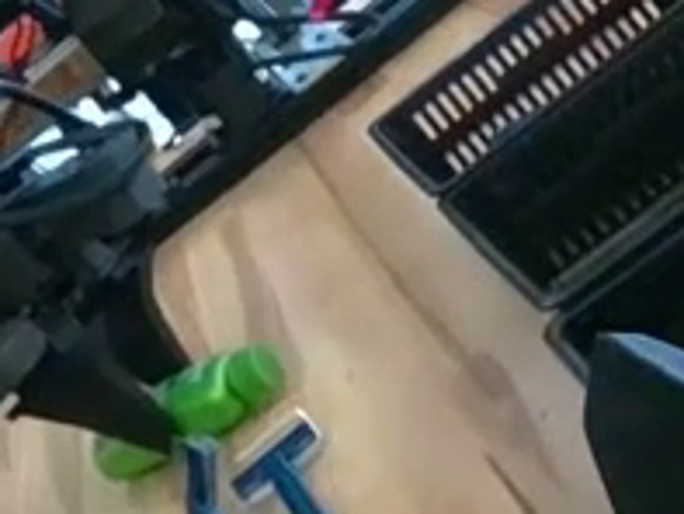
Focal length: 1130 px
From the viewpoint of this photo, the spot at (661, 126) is 43.6 centimeters away.
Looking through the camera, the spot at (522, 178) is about 43.0 centimeters away.
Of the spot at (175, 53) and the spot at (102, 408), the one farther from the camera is the spot at (175, 53).
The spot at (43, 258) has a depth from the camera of 48.1 centimeters.
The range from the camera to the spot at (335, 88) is 76.0 centimeters.
